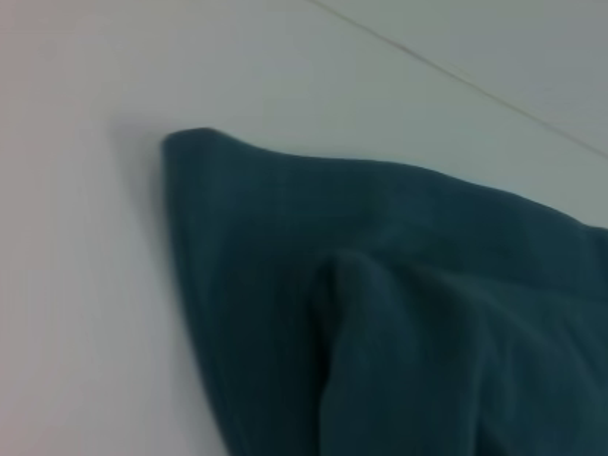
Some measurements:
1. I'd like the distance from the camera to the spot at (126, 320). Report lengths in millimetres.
About 202 millimetres
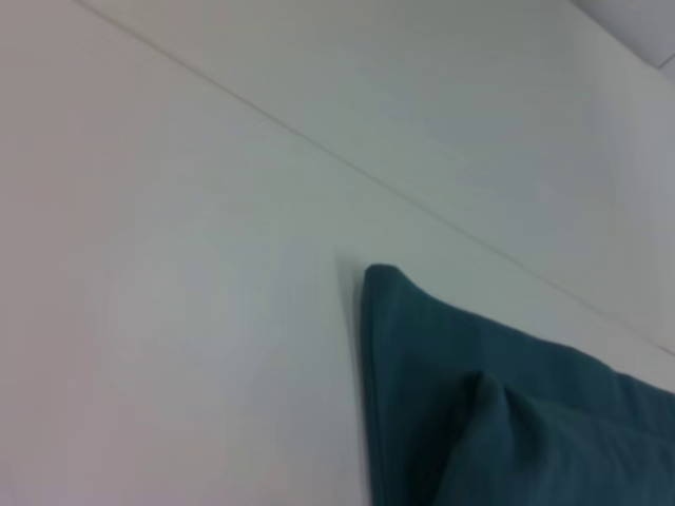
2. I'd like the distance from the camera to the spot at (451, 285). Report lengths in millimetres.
About 320 millimetres
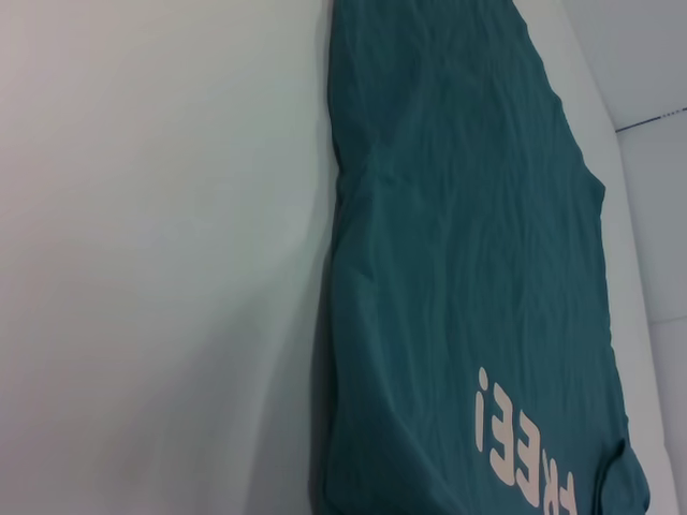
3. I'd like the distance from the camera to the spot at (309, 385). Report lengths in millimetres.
About 235 millimetres
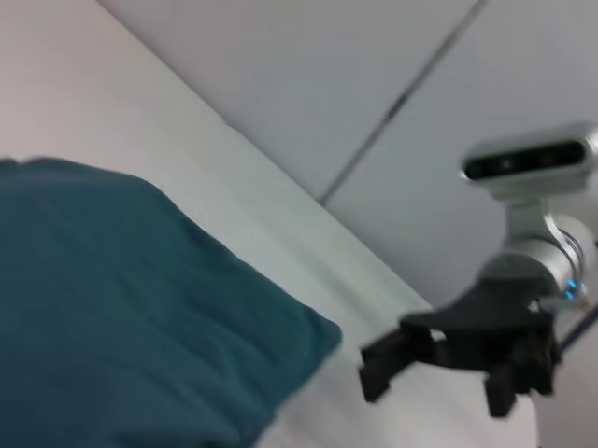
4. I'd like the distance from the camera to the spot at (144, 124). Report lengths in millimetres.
About 627 millimetres
